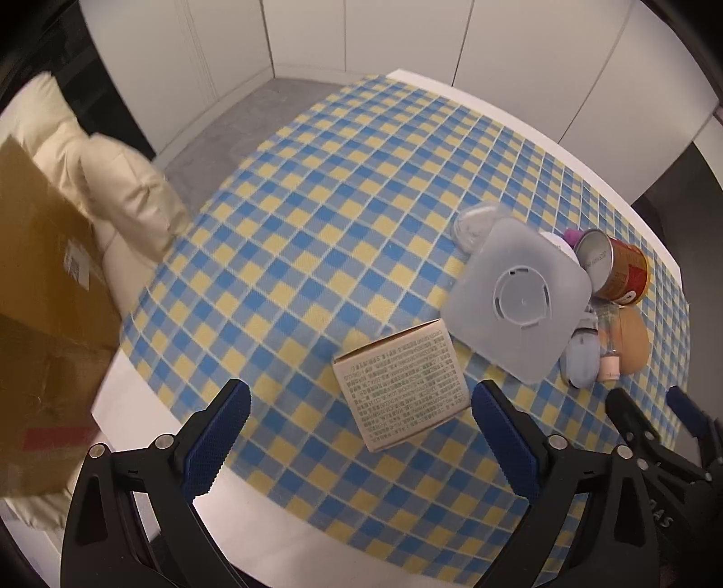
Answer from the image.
Determine the distance from the checked tablecloth at [316, 235] to the small printed cardboard box at [400, 382].
A) 63 mm
B) 122 mm
C) 463 mm
D) 238 mm
-> B
How far back from the lens is the small printed cardboard box at [400, 382]?
A) 410 mm
B) 804 mm
C) 209 mm
D) 107 mm
-> D
Say which is nearer to the lens: the checked tablecloth at [316, 235] or the translucent plastic case at [520, 298].
A) the translucent plastic case
B) the checked tablecloth
-> A
Which of the point at [481, 94] and the point at [544, 339] is at the front, depth-wise?
A) the point at [544, 339]
B) the point at [481, 94]
-> A
The point at [433, 339] — depth?
A) 69 mm
B) 43 mm
C) 112 mm
-> C
